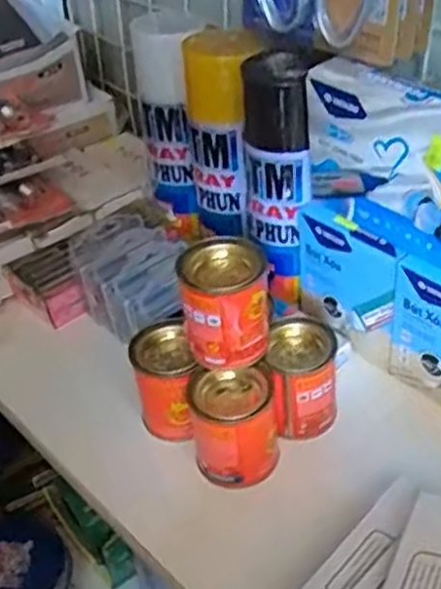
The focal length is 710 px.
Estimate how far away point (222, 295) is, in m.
0.436
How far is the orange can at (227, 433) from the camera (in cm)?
46.7
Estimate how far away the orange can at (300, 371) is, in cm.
50.1
